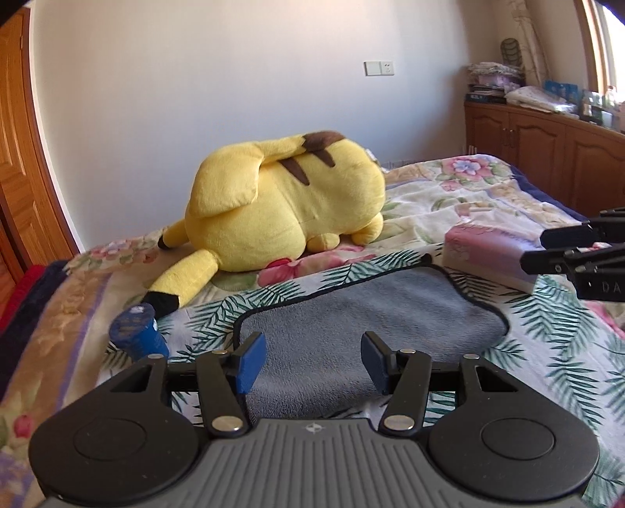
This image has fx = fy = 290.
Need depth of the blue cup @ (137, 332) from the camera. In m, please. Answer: About 0.287 metres.
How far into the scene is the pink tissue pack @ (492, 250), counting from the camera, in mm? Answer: About 353 millimetres.
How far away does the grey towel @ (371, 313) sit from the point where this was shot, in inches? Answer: About 13.7 inches.
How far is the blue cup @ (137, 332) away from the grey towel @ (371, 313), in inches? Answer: About 11.1 inches.
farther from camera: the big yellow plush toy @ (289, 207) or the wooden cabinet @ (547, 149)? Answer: The wooden cabinet.
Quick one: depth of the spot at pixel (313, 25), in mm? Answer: About 1102 millimetres.
